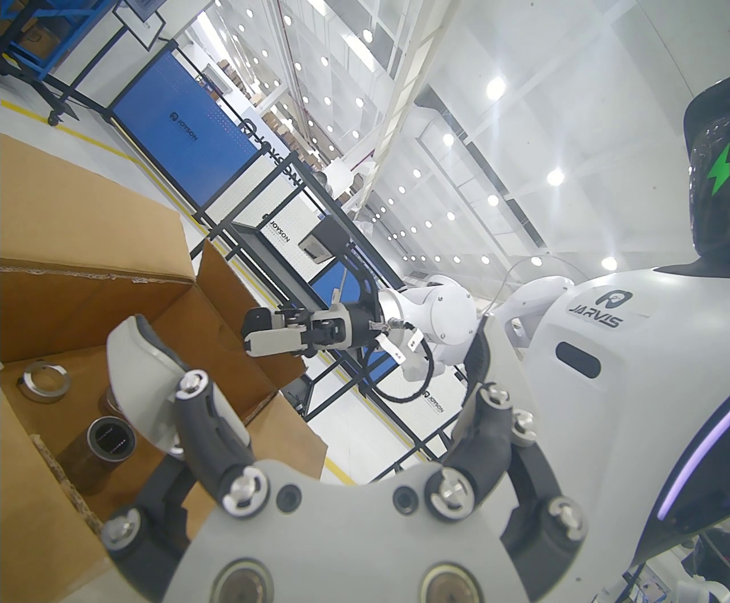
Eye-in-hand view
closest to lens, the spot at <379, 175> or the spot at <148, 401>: the spot at <148, 401>
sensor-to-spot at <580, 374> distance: 0.30 metres
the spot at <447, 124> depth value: 5.30 metres
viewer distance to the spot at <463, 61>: 4.18 metres
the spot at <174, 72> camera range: 2.59 metres
